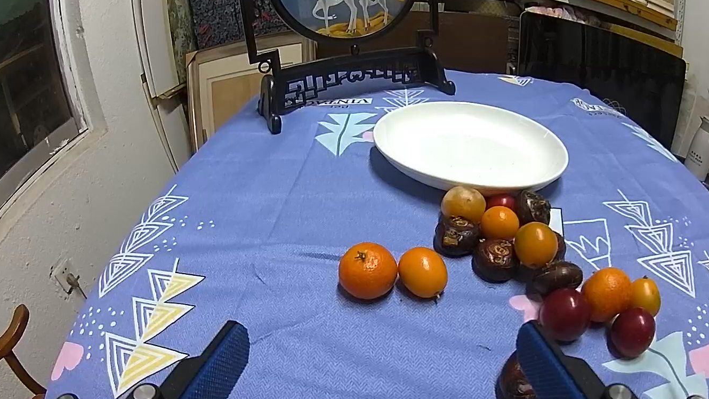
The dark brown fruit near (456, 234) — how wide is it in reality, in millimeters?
38 millimeters
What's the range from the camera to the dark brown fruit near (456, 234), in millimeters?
277 millimeters
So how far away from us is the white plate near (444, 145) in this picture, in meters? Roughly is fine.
0.44 meters
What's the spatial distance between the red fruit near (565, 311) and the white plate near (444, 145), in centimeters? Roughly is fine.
30 centimeters
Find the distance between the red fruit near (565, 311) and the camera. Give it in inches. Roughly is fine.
8 inches
